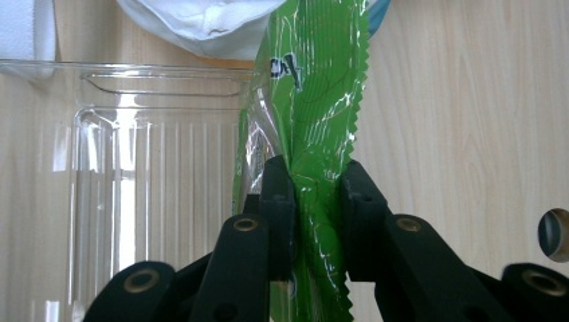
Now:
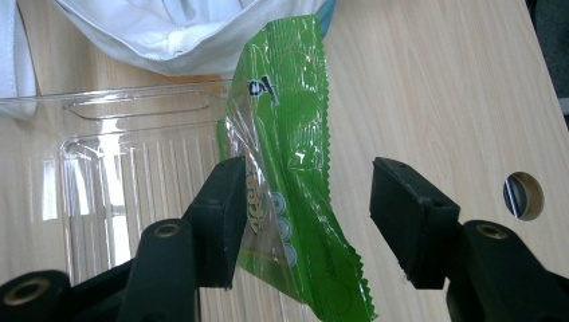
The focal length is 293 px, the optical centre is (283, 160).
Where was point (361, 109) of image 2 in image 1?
[399, 117]
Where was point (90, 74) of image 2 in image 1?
[114, 40]
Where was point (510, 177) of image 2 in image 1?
[548, 213]
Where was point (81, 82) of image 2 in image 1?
[103, 48]
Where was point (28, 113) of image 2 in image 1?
[45, 78]
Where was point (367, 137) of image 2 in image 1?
[400, 148]
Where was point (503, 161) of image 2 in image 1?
[544, 195]
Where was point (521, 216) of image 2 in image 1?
[550, 255]
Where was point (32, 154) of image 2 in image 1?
[45, 119]
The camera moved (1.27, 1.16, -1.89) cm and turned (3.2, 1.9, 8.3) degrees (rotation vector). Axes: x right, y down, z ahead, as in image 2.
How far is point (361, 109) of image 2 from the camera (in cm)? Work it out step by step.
Match in image 1: (399, 117)
Lens distortion: small
With the camera's turn undone = (399, 117) rotated by (-3.2, -1.9, -8.3) degrees = (381, 119)
Shift in x = 381 − 361 = 20 px
Pixels from centre = 381 − 283 = 98 px
Depth = (focal length × move right − pixels from centre × move ahead) / shift = (293 × 1.27 − 98 × (-1.89)) / 20 = (372.11 − (-185.22)) / 20 = 557.33 / 20 = 27.9 cm
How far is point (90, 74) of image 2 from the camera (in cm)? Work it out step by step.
Match in image 1: (114, 40)
Lens distortion: small
With the camera's turn undone = (114, 40) rotated by (-3.2, -1.9, -8.3) degrees = (90, 83)
Shift in y = 83 − 74 = 9 px, too small to triangulate
Depth ≈ 23.6 cm
